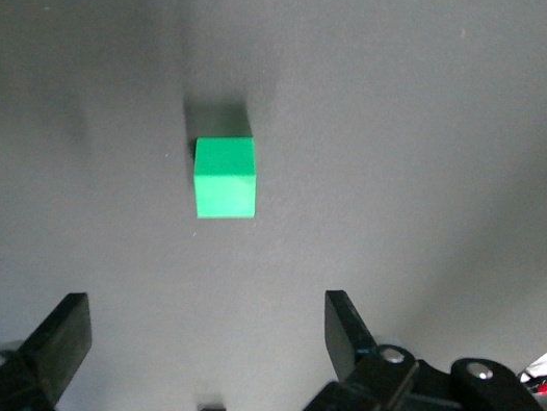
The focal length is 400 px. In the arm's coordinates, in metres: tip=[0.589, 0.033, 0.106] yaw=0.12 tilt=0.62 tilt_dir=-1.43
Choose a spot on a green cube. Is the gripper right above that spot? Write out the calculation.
Green cube: pixel (225, 163)
Where the gripper would land: (211, 183)
Gap right in the image ≈ 0.008 m
Gap up in the image ≈ 0.005 m
Image right, in the arm's axes = (cos(yaw), sin(yaw)) = (cos(0.12), sin(0.12)) = (0.993, 0.120)
Image up, in the arm's axes = (-sin(yaw), cos(yaw)) = (-0.120, 0.993)
Move = gap right · image right + gap up · image up = 0.008 · (0.993, 0.120) + 0.005 · (-0.120, 0.993) = (0.007, 0.006) m
Goal = tip + move = (0.589, 0.033) + (0.007, 0.006) = (0.596, 0.039) m
Length of the move = √(0.007² + 0.006²) = 0.009 m
Lined up (within 0.02 m)? 0.009 < 0.02, so yes
